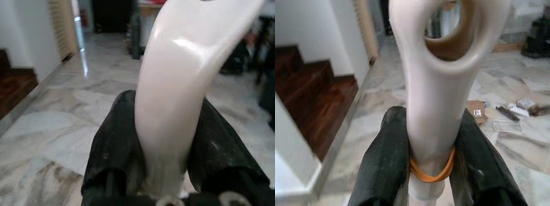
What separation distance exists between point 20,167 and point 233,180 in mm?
1177

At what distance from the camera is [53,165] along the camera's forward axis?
970mm

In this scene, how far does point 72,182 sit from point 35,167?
0.822ft

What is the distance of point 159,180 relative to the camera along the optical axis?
7.0 cm

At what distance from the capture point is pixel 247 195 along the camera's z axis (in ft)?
0.22

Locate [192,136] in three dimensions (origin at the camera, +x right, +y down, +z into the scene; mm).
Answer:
(21, 14, 68)

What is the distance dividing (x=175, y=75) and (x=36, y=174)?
3.593 ft

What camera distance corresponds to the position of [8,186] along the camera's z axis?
87.3cm

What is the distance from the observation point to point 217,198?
7.6 cm

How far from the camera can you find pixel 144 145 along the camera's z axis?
0.216ft

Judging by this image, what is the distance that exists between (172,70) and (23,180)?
1107 millimetres

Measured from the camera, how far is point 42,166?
0.96 metres

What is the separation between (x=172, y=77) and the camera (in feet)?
0.28

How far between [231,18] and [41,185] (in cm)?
106.9

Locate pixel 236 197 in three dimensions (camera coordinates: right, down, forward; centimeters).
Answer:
(3.9, 3.9, 6.9)

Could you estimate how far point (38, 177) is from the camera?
91.2 cm

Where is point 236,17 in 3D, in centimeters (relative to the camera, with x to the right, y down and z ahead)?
(4.2, -3.5, 7.5)
